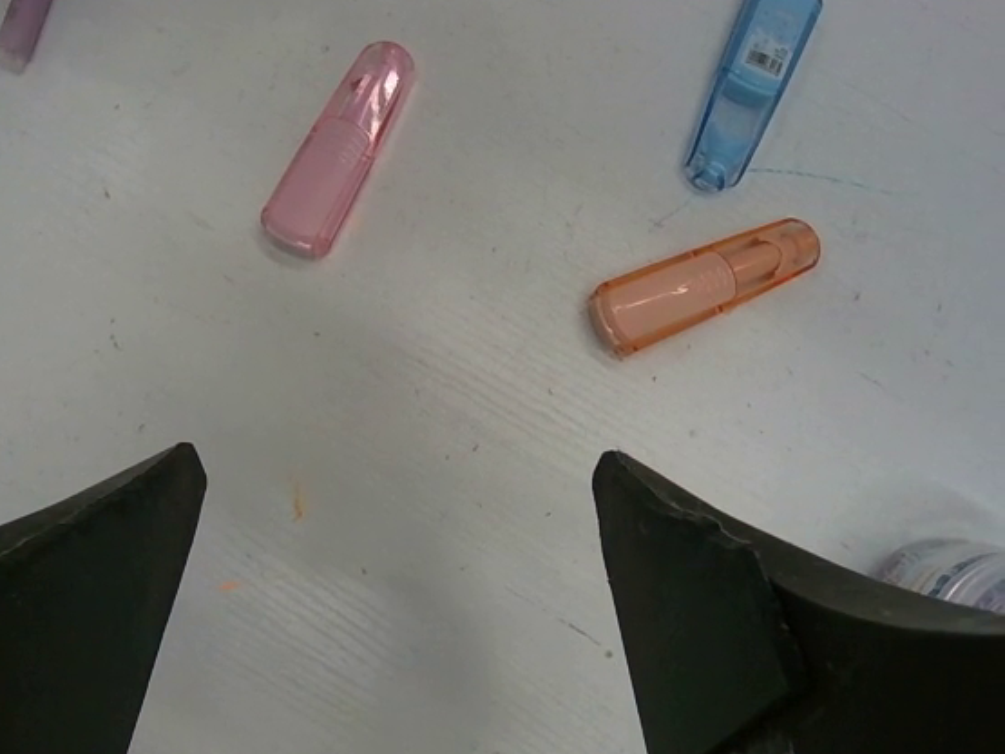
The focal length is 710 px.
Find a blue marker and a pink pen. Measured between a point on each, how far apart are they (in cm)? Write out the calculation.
Blue marker: at (777, 17), depth ≈ 25.6 cm
Pink pen: at (303, 216), depth ≈ 25.1 cm
Gap in the image plane ≈ 18.8 cm
Depth gap = 25.6 - 25.1 = 0.5 cm
Straight-line distance = √(gap in the image plane² + depth gap²) = √(18.8² + 0.5²) = 18.8 cm
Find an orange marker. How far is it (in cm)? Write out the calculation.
Pixel: (656, 301)
Opposite edges: (596, 328), (811, 229)
Size in the image = √((811 - 596)² + (328 - 229)²) = 237 px
True size ≈ 8.6 cm
Depth = focal length · true size / size in the image = 710 · 8.6 / 237 = 25.8 cm
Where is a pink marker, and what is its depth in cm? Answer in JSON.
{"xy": [9, 57], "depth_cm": 27.1}
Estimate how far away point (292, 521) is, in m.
0.25
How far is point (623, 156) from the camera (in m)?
0.27
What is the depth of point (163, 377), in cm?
25.8
